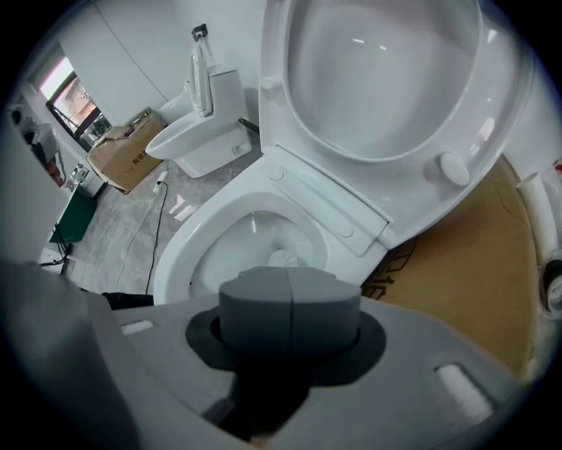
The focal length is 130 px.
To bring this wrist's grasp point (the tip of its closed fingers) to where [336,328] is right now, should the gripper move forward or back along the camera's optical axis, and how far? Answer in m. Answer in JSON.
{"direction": "back", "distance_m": 0.056}

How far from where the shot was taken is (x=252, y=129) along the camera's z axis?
1.124 meters

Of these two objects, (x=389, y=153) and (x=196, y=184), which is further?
(x=196, y=184)

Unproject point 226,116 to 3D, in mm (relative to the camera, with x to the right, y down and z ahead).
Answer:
(-356, -664, 666)

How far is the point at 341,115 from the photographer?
19.1 centimetres

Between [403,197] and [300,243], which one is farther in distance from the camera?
[300,243]

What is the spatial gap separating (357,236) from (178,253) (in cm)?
38.0

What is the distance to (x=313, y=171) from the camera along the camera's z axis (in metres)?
0.266

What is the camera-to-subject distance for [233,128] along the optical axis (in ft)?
2.624

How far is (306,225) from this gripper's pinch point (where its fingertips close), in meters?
0.204

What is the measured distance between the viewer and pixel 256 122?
987mm

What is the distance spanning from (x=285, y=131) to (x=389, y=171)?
0.212 metres

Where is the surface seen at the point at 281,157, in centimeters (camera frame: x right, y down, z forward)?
(-0.3, -15.2, 29.6)

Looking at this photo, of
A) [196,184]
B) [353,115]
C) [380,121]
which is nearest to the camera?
[380,121]

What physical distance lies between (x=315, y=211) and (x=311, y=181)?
63 millimetres

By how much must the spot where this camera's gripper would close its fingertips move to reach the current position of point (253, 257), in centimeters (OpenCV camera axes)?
(-10.0, 7.5, 36.1)

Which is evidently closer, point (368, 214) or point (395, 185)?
point (395, 185)

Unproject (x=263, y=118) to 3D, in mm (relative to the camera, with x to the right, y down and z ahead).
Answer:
(-42, -232, 250)

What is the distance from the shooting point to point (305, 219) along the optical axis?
0.286m

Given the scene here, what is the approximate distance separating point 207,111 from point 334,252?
98.1 centimetres

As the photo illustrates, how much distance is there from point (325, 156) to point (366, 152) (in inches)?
2.89

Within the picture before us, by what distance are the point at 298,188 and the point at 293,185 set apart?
0.014m

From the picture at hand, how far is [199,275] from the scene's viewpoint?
336mm

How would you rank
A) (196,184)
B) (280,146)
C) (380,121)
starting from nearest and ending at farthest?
(380,121)
(280,146)
(196,184)

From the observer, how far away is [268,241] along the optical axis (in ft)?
1.547

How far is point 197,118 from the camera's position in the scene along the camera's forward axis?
67.9 cm

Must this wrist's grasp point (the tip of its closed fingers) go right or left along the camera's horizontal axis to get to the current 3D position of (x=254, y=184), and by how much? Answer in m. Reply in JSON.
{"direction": "left", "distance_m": 0.063}
